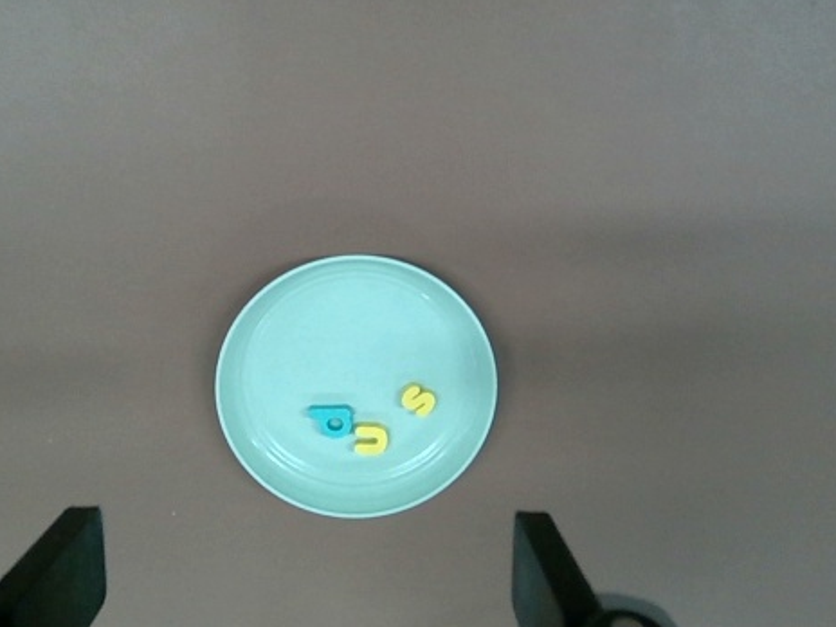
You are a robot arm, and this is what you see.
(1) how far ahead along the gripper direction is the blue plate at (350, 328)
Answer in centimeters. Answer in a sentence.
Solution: Along where the gripper points, the separation between its tips and the blue plate at (350, 328) is 33.8 centimeters.
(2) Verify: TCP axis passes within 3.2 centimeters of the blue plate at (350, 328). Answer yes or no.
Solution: Yes.
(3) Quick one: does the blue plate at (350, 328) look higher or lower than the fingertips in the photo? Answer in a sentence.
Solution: In the photo, the blue plate at (350, 328) appears higher than the fingertips.
